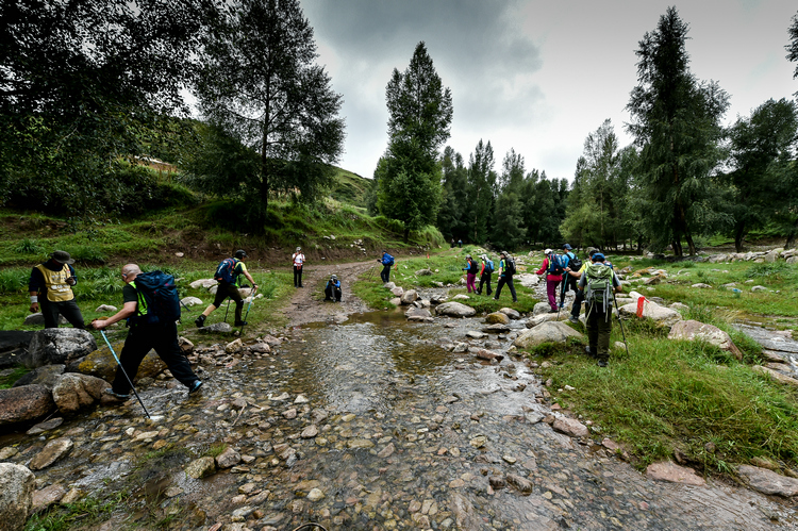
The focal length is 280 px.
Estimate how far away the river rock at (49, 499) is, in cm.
286.7
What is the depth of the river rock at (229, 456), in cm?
359.4
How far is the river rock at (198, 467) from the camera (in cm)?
343.6
